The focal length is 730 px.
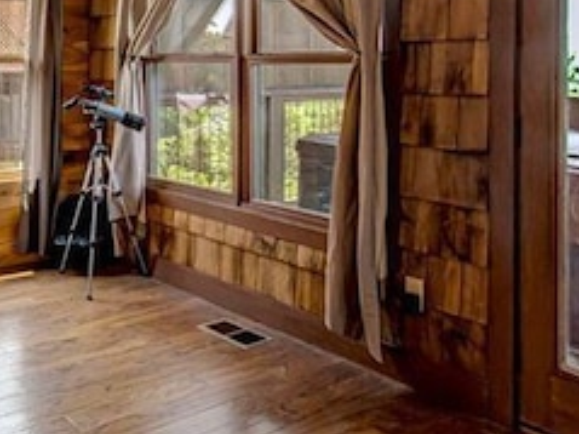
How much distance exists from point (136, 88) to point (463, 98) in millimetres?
2081

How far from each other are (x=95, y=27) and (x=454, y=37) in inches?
105

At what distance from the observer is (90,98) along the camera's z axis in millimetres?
4350

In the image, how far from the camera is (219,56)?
3.91 meters

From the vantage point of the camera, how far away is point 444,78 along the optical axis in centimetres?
291

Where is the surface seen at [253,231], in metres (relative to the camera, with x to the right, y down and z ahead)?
(-0.21, 0.06, 3.81)

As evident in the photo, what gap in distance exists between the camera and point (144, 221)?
444cm

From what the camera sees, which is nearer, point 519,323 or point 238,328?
point 519,323

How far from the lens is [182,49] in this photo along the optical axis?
4.16 meters

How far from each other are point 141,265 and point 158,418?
1.81m

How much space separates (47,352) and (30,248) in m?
1.39

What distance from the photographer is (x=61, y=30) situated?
173 inches

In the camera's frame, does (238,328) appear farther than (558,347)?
Yes

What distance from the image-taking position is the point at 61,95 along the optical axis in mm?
4561

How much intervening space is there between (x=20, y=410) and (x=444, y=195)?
1.81 m

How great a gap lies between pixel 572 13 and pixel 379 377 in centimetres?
162

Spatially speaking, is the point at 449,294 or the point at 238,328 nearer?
the point at 449,294

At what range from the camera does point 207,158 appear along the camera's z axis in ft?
13.6

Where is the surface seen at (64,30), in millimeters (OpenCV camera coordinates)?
(-1483, -1224, 4526)

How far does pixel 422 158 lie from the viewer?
305 cm

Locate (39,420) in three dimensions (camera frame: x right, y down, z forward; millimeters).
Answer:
(-925, 746, 2684)
